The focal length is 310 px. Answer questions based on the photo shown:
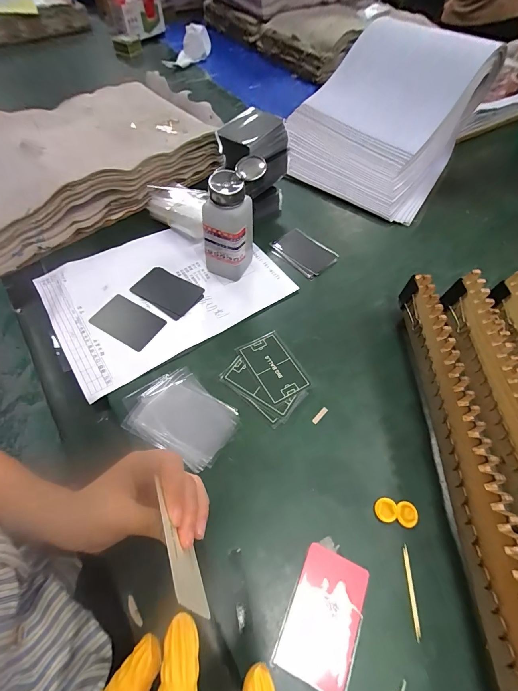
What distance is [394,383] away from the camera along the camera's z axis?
1.194ft

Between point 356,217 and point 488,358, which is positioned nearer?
point 488,358

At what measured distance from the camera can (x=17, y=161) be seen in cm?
43.0

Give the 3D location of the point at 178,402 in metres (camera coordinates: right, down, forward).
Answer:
(-0.088, 0.062, 0.333)

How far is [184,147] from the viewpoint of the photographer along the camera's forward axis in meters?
0.494

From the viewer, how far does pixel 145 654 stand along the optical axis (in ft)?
0.522

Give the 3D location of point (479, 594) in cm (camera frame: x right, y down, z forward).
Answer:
(17.2, 19.5, 24.1)

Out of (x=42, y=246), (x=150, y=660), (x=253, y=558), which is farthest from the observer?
(x=42, y=246)

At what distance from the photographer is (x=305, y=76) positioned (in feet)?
2.672

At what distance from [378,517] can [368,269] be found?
327mm

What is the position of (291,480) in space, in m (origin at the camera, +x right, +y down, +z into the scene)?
(0.032, 0.133, 0.302)

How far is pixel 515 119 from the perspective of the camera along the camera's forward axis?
71.3 cm

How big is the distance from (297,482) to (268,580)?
8.3 cm

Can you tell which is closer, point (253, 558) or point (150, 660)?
point (150, 660)

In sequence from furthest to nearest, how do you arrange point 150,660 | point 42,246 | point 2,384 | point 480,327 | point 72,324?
1. point 2,384
2. point 42,246
3. point 72,324
4. point 480,327
5. point 150,660

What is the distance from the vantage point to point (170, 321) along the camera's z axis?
39.6cm

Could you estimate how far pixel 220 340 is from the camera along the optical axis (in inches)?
15.02

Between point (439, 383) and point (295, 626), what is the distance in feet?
0.824

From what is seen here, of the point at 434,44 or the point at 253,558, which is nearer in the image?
the point at 253,558

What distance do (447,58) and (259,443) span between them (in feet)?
2.563

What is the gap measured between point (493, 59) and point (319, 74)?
423 mm

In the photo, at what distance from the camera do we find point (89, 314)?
39.4 centimetres

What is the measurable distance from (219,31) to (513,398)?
55.54 inches
